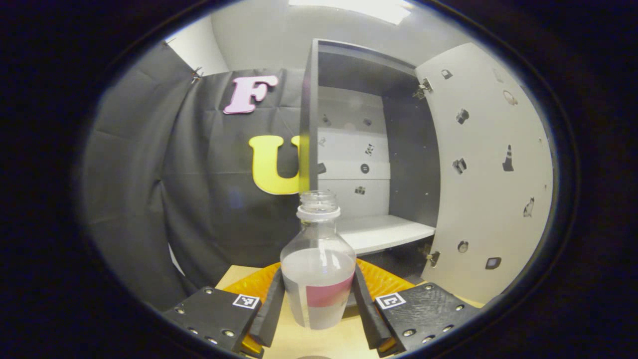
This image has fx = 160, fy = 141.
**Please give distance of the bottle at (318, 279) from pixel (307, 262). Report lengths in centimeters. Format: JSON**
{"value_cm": 1.7}

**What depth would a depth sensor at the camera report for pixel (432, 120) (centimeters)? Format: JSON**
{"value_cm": 35.8}

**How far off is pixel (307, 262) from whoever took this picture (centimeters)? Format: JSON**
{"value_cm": 9.5}

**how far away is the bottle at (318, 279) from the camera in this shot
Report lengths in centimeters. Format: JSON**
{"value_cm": 8.8}

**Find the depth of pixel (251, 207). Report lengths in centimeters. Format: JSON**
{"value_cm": 68.3}

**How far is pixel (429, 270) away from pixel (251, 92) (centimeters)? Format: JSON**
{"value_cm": 124.7}

